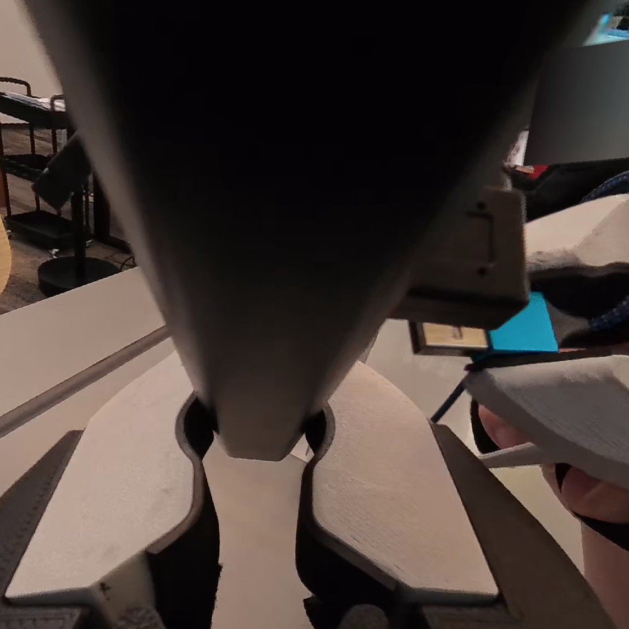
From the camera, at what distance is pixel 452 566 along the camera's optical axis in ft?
0.21

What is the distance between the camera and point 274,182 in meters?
0.04

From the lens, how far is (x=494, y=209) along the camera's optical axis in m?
0.08

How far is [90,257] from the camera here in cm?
215.9

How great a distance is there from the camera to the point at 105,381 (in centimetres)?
46.0

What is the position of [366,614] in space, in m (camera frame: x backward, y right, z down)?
(-0.056, 0.007, 0.041)

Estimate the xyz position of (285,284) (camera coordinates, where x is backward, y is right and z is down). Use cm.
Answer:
(-4.9, -0.3, -0.3)

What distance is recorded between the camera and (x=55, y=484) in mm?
71

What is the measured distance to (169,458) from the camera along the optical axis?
79 millimetres

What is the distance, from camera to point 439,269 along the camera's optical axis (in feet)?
0.25

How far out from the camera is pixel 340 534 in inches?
2.65

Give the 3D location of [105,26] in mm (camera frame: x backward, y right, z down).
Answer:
(-31, -14, -19)
